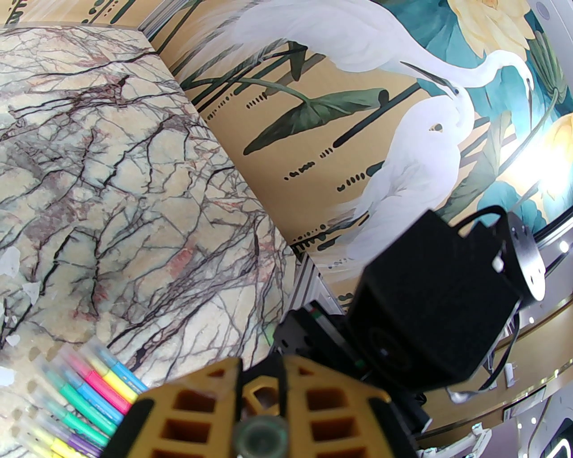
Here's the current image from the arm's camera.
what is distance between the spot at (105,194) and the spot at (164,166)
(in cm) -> Close to 13.6 cm.
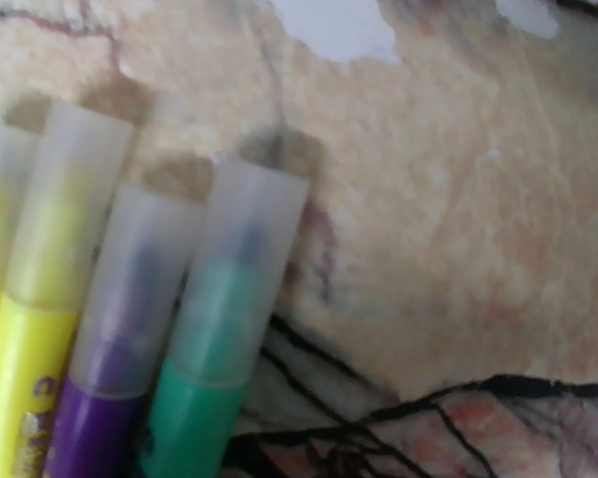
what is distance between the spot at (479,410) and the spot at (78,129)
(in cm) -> Close to 8.9 cm.
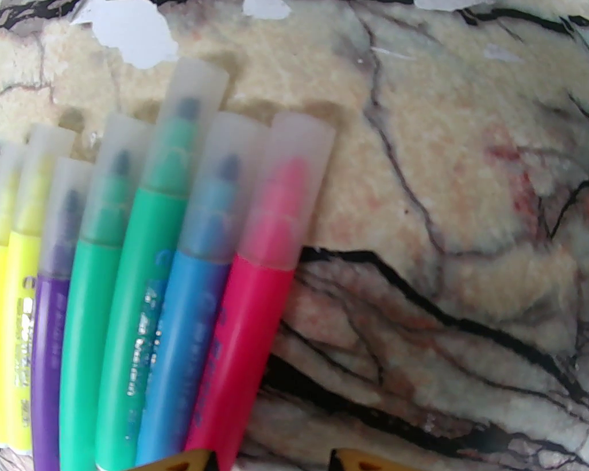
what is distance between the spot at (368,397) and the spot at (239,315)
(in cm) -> Close to 4.4 cm.
